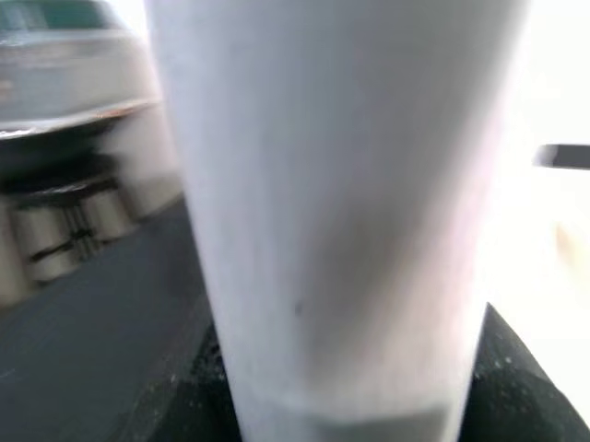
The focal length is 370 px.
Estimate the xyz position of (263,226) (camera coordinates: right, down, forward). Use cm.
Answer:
(-0.5, 0.1, 5.3)

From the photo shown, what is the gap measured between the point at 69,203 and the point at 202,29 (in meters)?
0.950

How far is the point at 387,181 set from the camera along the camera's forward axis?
0.048 m

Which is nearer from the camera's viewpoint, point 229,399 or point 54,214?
point 229,399

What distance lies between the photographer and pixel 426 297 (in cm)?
5.7

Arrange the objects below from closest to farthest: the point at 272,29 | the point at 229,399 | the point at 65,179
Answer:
the point at 272,29 < the point at 229,399 < the point at 65,179

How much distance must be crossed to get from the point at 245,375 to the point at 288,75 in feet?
0.150

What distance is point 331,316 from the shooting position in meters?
0.057

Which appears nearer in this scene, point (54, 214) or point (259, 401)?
point (259, 401)

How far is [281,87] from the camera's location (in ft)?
0.147

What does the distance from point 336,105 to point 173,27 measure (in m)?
0.022

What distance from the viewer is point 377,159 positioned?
0.154 feet

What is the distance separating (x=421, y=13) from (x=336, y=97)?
13mm

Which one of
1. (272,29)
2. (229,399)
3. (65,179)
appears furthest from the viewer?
(65,179)

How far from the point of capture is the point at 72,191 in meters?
0.847

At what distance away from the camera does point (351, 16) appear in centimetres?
4.1

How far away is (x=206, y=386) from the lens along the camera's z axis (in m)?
0.061

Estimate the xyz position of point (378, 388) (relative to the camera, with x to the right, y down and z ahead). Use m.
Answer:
(0.013, 0.027, 0.059)

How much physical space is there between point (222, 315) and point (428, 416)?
0.037 m

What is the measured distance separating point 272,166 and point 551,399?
55mm

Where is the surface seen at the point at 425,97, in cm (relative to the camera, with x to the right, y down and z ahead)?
(1.6, -1.5, 4.5)

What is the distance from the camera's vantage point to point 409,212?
0.050 meters
